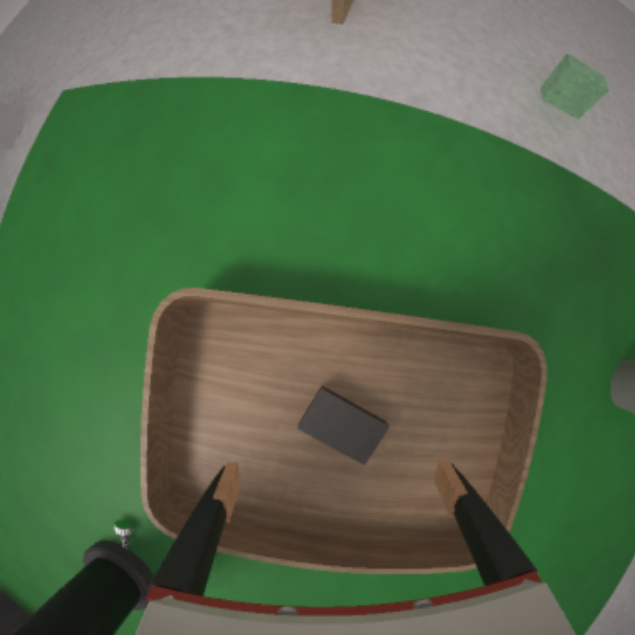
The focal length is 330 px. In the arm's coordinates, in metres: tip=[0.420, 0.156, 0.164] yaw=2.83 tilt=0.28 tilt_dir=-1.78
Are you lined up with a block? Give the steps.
Block: pixel (343, 425)
Going straight down, the gripper lands at: (334, 425)
Error right in the picture ≈ 0.006 m
Error up in the picture ≈ 0.000 m
Picture right, in the arm's axes = (cos(yaw), sin(yaw)) = (cos(2.83), sin(2.83)) = (-0.952, 0.307)
Picture up, in the arm's axes = (-sin(yaw), cos(yaw)) = (-0.307, -0.952)
Move = error right * picture right + error up * picture up = 0.006 * (-0.952, 0.307) + 0.000 * (-0.307, -0.952) = (-0.006, 0.002) m
Target = tip + move = (0.420, 0.156) + (-0.006, 0.002) = (0.414, 0.158) m
Length of the move = sqrt((-0.006)^2 + 0.002^2) = 0.006 m
Lined up (within 0.02 m)? 0.006 < 0.02, so yes
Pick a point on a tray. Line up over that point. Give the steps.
Tray: pixel (305, 486)
Going straight down, the gripper lands at: (334, 425)
Error right in the picture ≈ -0.022 m
Error up in the picture ≈ -0.059 m
Picture right, in the arm's axes = (cos(yaw), sin(yaw)) = (cos(2.83), sin(2.83)) = (-0.952, 0.307)
Picture up, in the arm's axes = (-sin(yaw), cos(yaw)) = (-0.307, -0.952)
Move = error right * picture right + error up * picture up = -0.022 * (-0.952, 0.307) + (-0.059) * (-0.307, -0.952) = (0.039, 0.049) m
Target = tip + move = (0.420, 0.156) + (0.039, 0.049) = (0.459, 0.205) m
Length of the move = sqrt(0.039^2 + 0.049^2) = 0.063 m
Already lined up (within 0.02 m)? 0.063 >= 0.02, so no
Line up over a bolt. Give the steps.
Bolt: pixel (123, 528)
Going straight down, the gripper lands at: (334, 425)
Error right in the picture ≈ -0.197 m
Error up in the picture ≈ -0.124 m
Picture right, in the arm's axes = (cos(yaw), sin(yaw)) = (cos(2.83), sin(2.83)) = (-0.952, 0.307)
Picture up, in the arm's axes = (-sin(yaw), cos(yaw)) = (-0.307, -0.952)
Move = error right * picture right + error up * picture up = -0.197 * (-0.952, 0.307) + (-0.124) * (-0.307, -0.952) = (0.226, 0.058) m
Target = tip + move = (0.420, 0.156) + (0.226, 0.058) = (0.646, 0.214) m
Length of the move = sqrt(0.226^2 + 0.058^2) = 0.233 m
Already lined up (within 0.02 m)? 0.233 >= 0.02, so no
